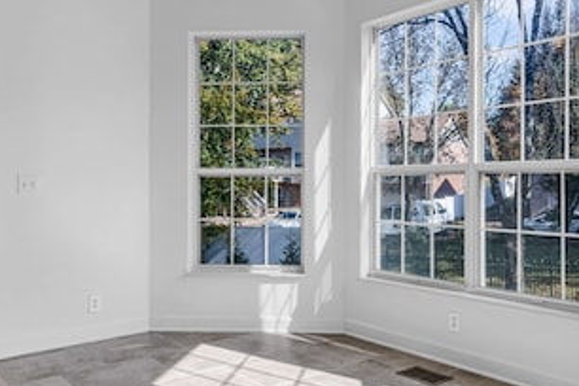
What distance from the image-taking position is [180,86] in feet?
16.0

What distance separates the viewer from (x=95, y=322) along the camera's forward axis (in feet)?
15.4

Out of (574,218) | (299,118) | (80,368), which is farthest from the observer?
(299,118)

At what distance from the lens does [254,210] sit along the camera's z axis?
4875 mm

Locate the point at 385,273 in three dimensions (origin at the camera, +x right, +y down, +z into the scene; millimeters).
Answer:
(731, 606, 4428)

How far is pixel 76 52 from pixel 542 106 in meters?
3.33

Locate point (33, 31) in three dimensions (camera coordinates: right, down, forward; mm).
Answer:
(-1784, -1142, 4432)

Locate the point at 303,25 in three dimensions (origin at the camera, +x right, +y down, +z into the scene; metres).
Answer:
(0.13, -1.31, 4.69)

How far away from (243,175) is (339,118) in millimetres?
903

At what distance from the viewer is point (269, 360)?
3.99 m

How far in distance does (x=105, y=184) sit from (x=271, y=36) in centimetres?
173

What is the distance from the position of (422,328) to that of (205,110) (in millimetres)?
2450

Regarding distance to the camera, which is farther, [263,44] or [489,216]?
[263,44]

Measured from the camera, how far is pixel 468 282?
375cm

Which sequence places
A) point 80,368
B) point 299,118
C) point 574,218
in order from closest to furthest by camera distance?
1. point 574,218
2. point 80,368
3. point 299,118

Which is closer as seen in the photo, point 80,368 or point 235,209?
point 80,368

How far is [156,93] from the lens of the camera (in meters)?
4.91

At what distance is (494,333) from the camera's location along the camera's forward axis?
3502mm

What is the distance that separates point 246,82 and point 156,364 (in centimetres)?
225

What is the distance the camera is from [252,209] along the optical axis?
488 centimetres

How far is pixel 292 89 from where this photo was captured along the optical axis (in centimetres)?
479

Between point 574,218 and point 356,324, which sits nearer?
point 574,218

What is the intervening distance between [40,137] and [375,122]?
2418mm
